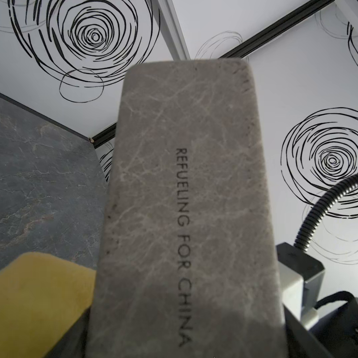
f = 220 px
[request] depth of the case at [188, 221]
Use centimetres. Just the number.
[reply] 8.4
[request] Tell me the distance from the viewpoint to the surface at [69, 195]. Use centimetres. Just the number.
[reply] 57.0
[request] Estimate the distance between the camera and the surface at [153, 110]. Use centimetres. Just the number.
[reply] 10.4
